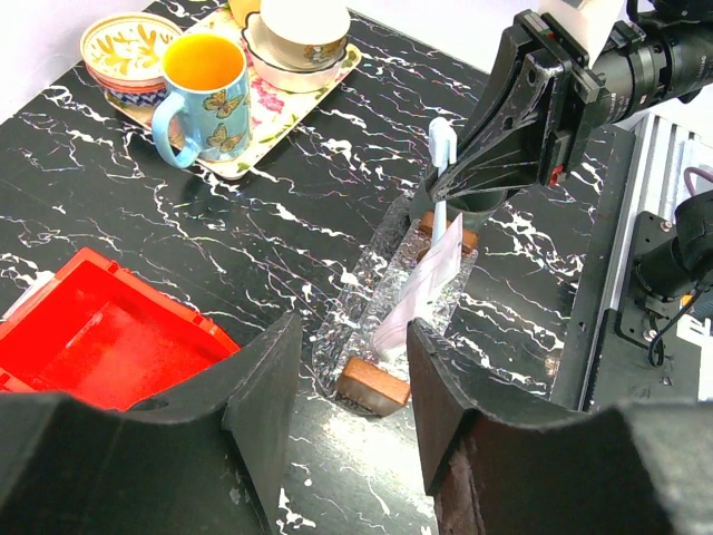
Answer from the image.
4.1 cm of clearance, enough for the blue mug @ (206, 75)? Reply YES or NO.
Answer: NO
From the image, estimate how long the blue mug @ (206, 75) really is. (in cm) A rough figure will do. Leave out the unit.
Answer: 13
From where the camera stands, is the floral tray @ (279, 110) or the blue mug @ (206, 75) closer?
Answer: blue mug
